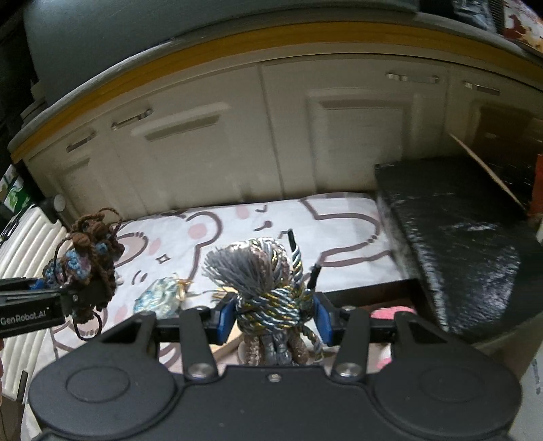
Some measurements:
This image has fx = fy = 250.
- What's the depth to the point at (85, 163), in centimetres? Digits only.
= 47.3
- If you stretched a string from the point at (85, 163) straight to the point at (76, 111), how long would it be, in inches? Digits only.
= 6.2
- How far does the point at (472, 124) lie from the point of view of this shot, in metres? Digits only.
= 0.375
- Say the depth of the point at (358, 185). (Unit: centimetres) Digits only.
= 51.4
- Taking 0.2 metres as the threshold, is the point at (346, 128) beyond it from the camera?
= yes
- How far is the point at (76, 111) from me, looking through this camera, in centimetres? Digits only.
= 34.9
